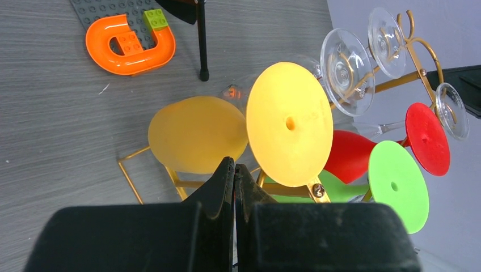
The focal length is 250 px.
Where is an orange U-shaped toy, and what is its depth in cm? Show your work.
Location: (139, 60)
Endpoints: (88, 51), (174, 37)
Size in pixels = sqrt((174 - 88)^2 + (51 - 37)^2) = 87 px
Real size ≈ 14.5 cm
Depth = focal length * real size / size in pixels = 250 * 14.5 / 87 = 41.7 cm
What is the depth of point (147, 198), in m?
0.414
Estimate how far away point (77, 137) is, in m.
0.370
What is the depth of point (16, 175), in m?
0.328
